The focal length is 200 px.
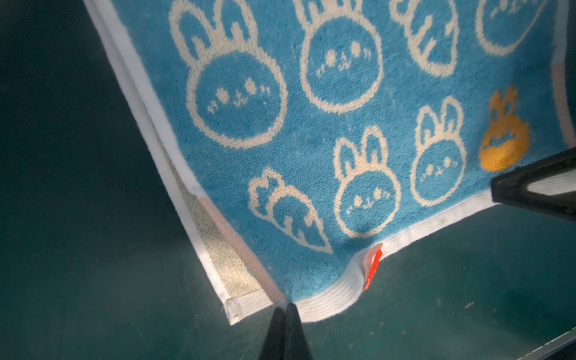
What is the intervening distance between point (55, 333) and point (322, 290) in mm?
159

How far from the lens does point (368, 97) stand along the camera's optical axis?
123mm

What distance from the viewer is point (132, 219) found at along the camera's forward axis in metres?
0.112

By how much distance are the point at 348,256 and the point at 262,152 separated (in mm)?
87

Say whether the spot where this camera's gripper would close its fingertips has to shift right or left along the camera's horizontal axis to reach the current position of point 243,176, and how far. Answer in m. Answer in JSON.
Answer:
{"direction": "left", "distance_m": 0.023}

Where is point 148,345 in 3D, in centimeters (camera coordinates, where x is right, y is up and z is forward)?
(-9.1, -9.8, 13.3)

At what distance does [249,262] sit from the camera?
0.111m

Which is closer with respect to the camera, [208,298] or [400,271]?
[208,298]

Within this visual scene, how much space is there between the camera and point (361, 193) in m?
0.135

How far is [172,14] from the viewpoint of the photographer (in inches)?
3.61

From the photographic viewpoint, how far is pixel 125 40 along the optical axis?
0.090 m

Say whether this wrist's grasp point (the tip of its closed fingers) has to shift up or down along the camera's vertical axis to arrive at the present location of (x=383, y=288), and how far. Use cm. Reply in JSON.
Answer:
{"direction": "down", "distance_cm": 2.9}

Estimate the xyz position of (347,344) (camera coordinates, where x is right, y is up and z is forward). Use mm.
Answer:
(54, -129, 177)

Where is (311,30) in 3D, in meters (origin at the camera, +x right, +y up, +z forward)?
(0.014, 0.078, 0.107)

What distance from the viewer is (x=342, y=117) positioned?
122mm

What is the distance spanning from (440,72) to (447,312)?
0.207 meters

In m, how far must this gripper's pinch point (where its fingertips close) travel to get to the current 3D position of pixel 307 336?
0.095

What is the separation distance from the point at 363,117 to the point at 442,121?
62 mm

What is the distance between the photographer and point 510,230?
0.628 feet

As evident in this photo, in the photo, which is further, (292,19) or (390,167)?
(390,167)

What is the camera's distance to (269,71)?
106 millimetres

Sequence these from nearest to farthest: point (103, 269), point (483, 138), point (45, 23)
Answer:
point (45, 23) < point (103, 269) < point (483, 138)

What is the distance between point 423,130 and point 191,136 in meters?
0.146

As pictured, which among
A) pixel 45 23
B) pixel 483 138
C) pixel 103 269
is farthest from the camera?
pixel 483 138

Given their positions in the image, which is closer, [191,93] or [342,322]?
[191,93]

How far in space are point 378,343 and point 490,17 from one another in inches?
9.79

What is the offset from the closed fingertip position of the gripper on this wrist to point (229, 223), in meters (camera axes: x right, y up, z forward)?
(-0.031, 0.032, 0.019)
